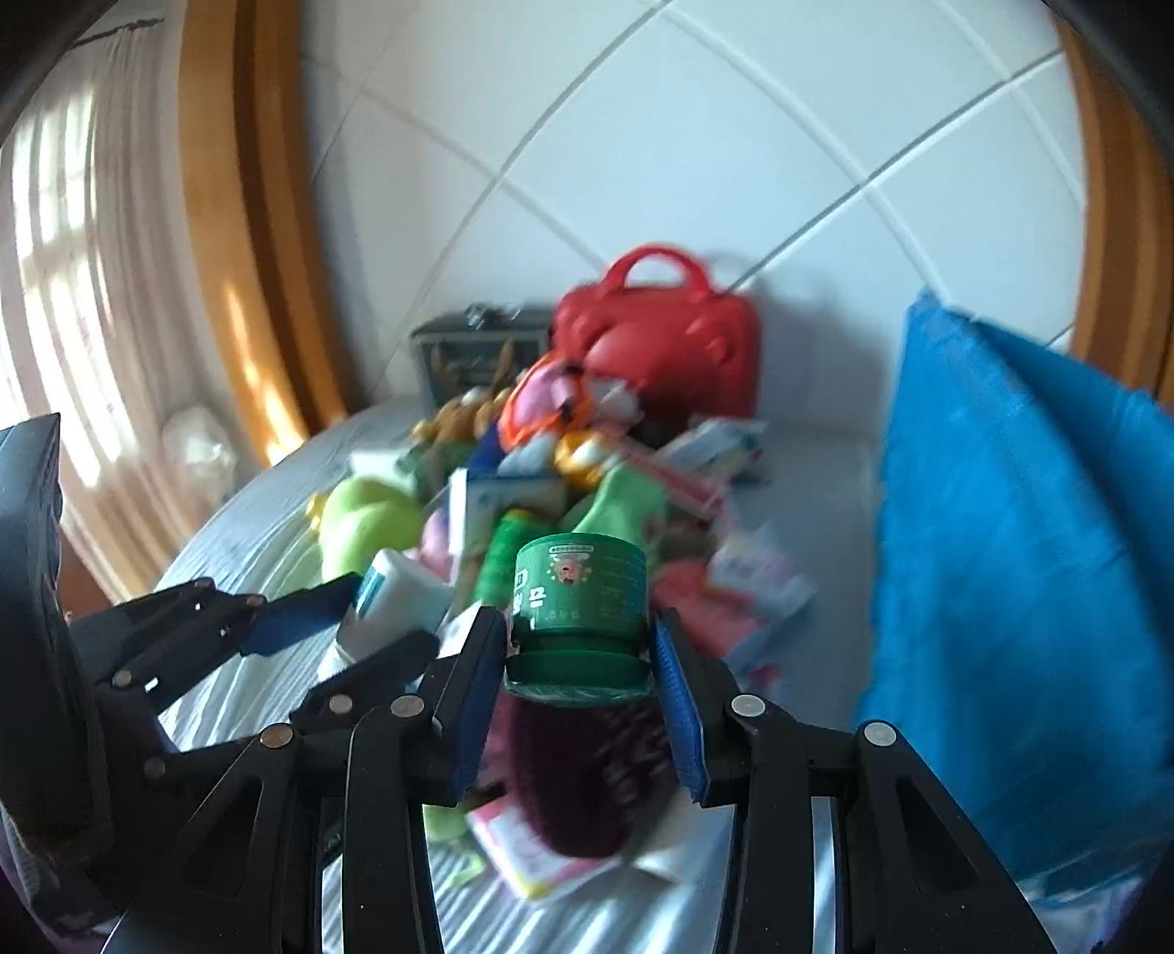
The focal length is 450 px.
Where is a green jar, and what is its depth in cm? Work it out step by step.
Position in the image: (578, 608)
Opposite edges: (511, 620), (649, 620)
Size in the image = 649 - 511 = 138 px
Physical size ≈ 3.6 cm
Depth = focal length × physical size / size in the image = 450 × 3.6 / 138 = 11.7 cm
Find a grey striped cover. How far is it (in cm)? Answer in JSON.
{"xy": [242, 529], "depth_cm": 61.0}
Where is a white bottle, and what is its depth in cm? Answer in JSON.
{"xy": [394, 602], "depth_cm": 14.4}
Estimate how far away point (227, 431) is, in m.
1.21
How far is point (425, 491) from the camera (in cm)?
58.6
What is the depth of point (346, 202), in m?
0.70
